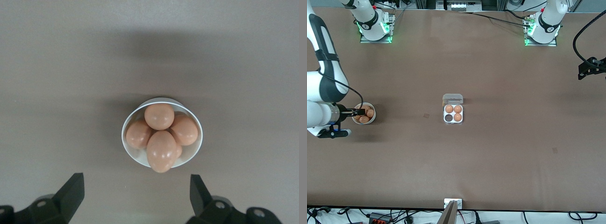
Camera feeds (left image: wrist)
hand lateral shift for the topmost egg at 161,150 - Right 1.0 inches.
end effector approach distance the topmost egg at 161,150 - 3.0 inches.
